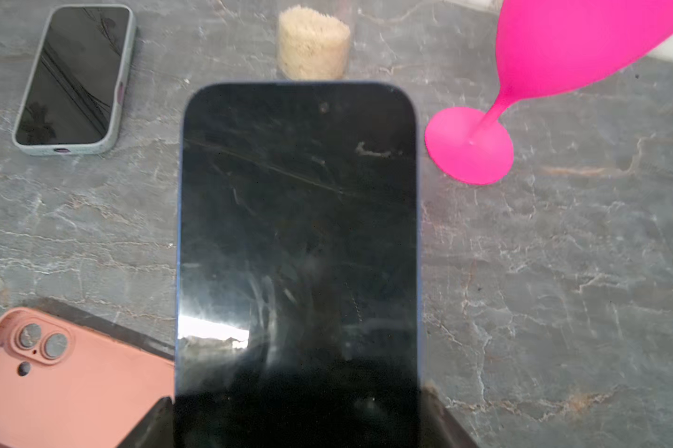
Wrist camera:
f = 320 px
1. Tell me how wide the phone seen at (70, 114) is. [meters] Return JSON.
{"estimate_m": 0.079}
2. Is it the case seen at (39, 415) or the phone seen at (70, 114) that's closer to the camera? Return JSON.
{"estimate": "case"}
